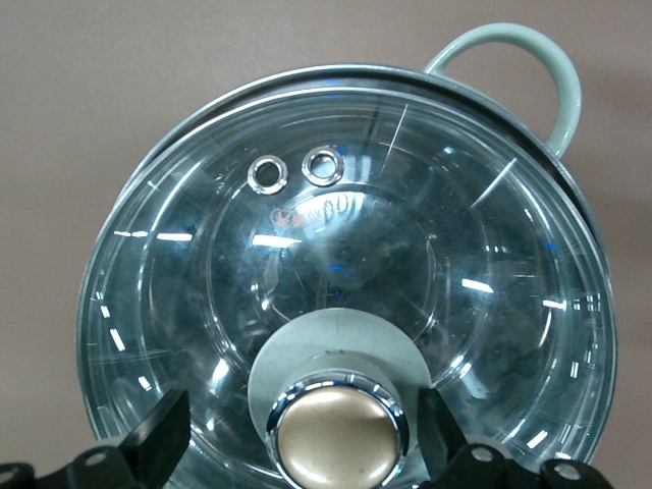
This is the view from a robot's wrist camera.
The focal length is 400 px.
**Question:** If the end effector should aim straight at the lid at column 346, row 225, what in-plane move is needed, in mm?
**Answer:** Right 18 mm, up 71 mm

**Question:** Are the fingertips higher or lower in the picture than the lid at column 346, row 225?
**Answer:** Lower

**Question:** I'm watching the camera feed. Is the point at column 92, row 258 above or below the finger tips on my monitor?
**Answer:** Above

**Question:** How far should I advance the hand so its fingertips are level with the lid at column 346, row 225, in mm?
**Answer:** 16 mm

